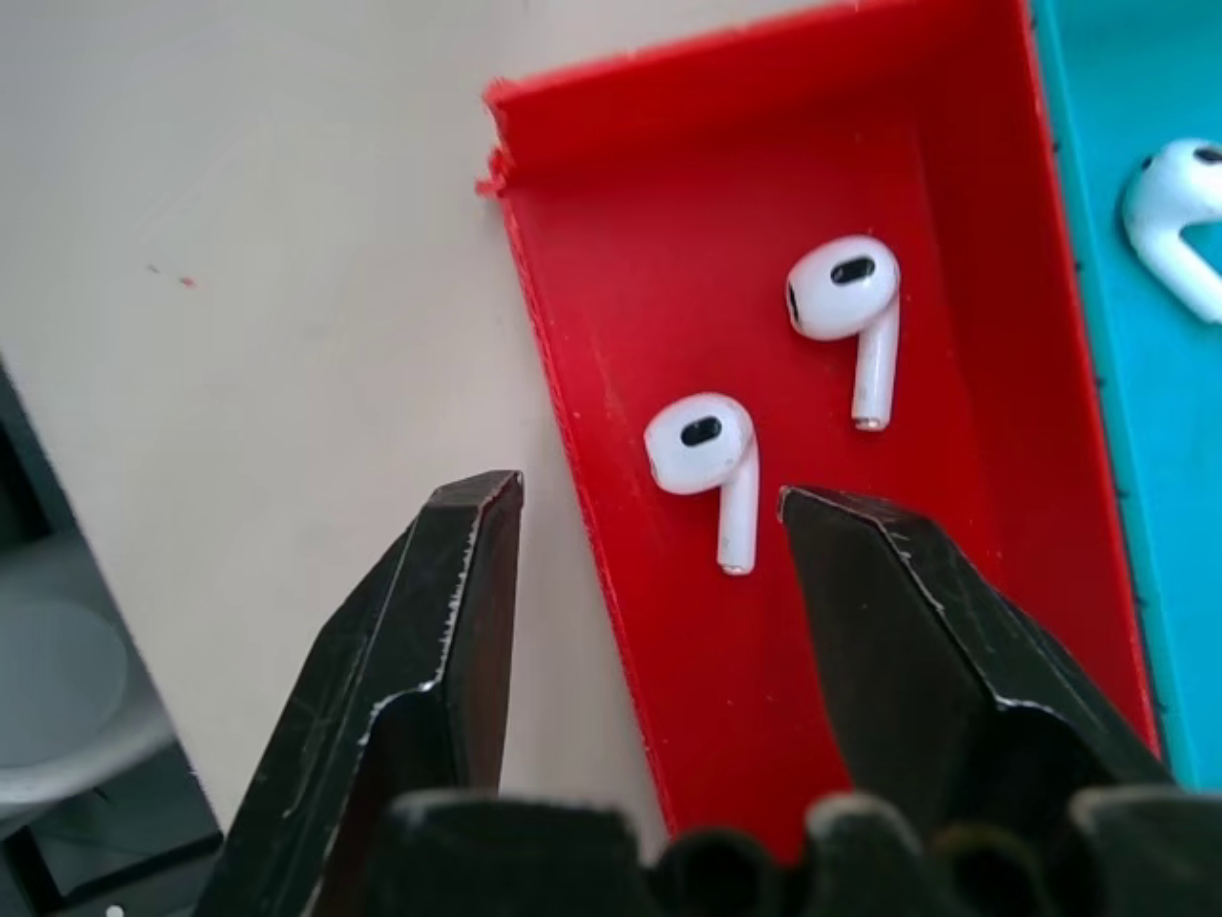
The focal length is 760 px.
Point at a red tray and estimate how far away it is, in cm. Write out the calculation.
Location: (663, 180)
Edge pixels: (578, 484), (1089, 367)
Apparent size = √((1089 − 578)² + (484 − 367)²) = 524 px
True size ≈ 8.1 cm
Depth = focal length × true size / apparent size = 760 × 8.1 / 524 = 11.7 cm
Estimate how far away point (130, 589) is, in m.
0.132
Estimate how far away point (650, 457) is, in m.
0.124
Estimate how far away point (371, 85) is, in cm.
12.6
